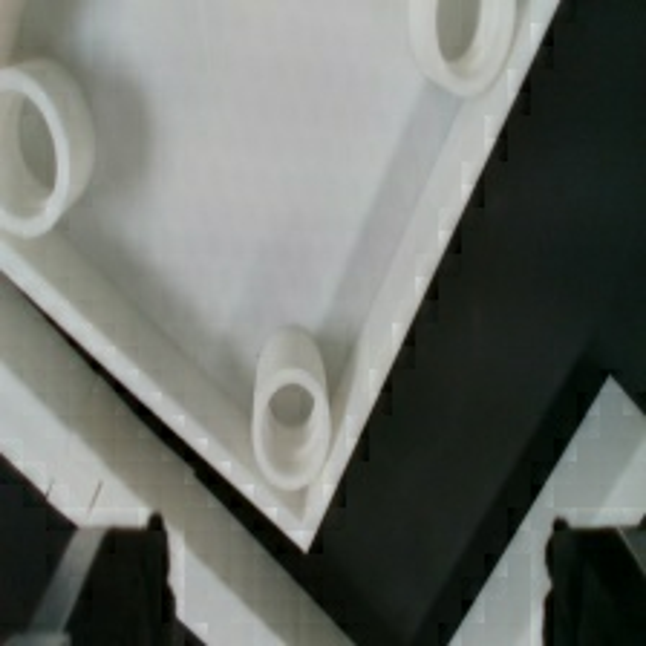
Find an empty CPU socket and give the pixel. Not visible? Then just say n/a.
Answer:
n/a
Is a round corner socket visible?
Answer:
yes
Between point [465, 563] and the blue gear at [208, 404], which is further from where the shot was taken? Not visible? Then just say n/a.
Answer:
n/a
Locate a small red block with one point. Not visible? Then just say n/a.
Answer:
n/a
